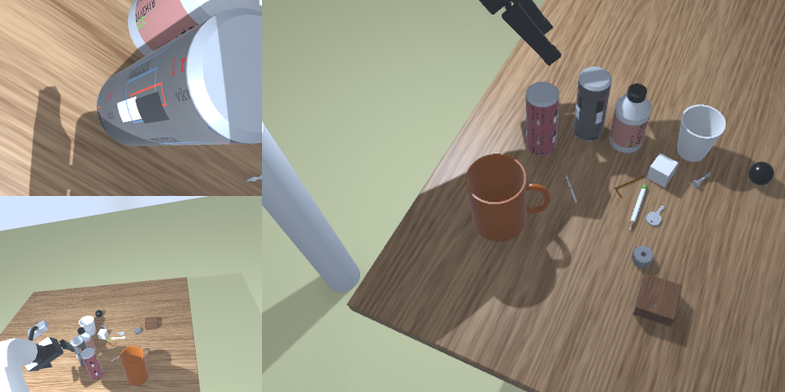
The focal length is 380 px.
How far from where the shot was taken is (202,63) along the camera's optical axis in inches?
5.54

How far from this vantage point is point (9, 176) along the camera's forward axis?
0.238 m

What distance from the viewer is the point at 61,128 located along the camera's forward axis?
0.253 m

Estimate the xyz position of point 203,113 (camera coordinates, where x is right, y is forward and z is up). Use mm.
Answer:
(26, 142, -6)

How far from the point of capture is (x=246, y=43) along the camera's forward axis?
0.487ft

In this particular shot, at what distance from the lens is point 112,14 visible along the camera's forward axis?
0.277 meters

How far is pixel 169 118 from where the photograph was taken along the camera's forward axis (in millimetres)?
166

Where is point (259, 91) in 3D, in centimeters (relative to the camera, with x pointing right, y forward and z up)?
(4.8, 14.8, 0.2)

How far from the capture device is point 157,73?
168 millimetres

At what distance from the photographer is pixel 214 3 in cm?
19.7

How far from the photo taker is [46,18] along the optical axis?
10.21 inches
